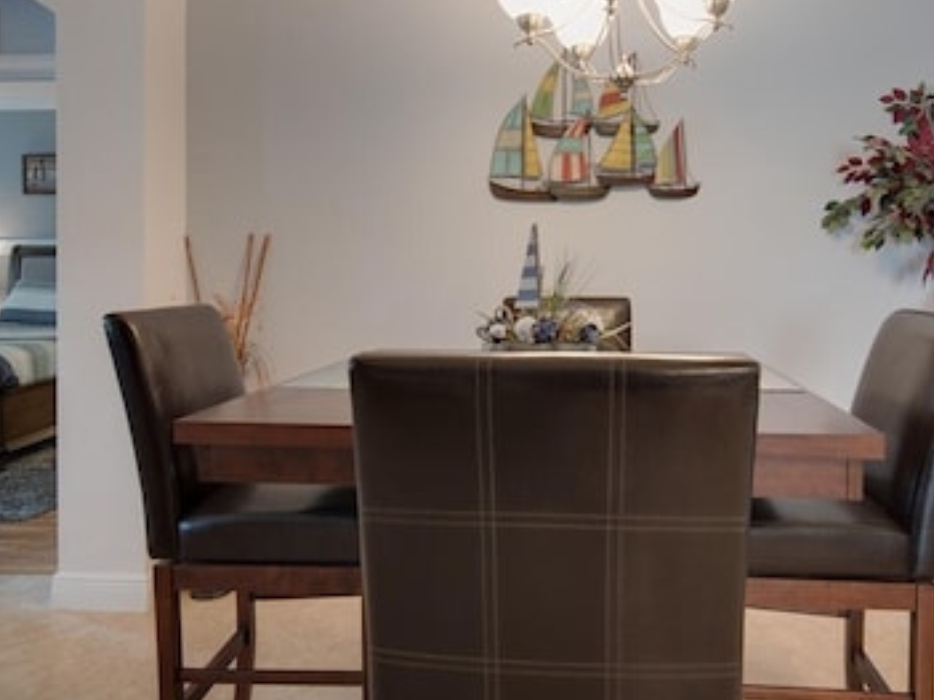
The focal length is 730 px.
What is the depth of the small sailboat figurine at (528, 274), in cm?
180.6
